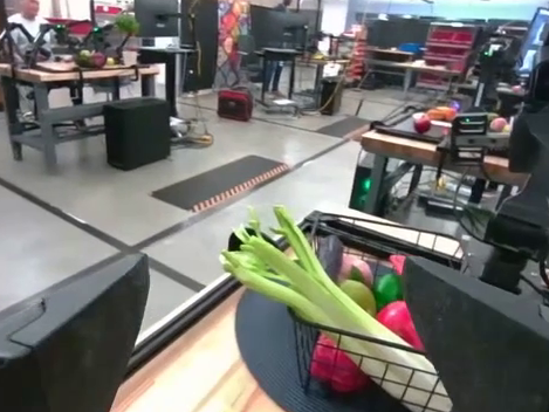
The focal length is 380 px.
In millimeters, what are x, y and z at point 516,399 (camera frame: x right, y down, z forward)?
(44, 35, 71)

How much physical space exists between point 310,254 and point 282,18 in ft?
18.488

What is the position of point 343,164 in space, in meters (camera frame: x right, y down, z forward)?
(0.717, -0.436, 4.043)

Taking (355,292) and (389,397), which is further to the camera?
(355,292)

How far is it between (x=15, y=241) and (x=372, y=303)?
2340 millimetres

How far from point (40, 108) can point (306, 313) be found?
3.376 meters

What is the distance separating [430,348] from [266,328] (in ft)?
1.565

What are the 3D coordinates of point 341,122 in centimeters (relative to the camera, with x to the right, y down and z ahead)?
(97.1, -123.3, 566.4)

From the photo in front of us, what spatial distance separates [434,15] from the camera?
4949mm

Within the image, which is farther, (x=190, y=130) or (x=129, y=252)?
(x=190, y=130)

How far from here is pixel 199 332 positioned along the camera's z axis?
53.0 centimetres

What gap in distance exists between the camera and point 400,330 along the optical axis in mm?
482

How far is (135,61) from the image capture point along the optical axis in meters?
3.777

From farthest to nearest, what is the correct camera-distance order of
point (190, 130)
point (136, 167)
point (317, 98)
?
point (317, 98) → point (190, 130) → point (136, 167)

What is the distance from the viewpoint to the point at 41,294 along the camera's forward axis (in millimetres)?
1783

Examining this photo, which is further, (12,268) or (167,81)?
(167,81)

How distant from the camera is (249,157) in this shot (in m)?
4.029

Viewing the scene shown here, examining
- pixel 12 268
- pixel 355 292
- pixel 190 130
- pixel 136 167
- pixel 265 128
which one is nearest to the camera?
pixel 355 292

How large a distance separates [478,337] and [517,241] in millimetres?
664

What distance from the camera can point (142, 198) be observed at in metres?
2.901

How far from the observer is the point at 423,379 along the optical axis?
0.414m

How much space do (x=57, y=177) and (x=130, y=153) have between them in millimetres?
639

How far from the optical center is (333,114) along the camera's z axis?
6032 millimetres
